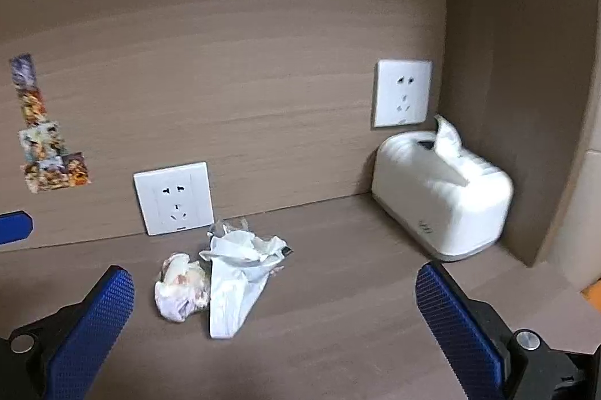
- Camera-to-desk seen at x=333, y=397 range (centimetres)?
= 22.7
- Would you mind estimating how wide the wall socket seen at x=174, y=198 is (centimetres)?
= 8.8
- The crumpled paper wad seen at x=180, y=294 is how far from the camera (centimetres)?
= 28.5
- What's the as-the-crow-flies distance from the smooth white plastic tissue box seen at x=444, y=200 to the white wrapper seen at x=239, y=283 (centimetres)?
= 21.8
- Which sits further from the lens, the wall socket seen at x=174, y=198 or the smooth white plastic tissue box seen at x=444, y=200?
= wall socket
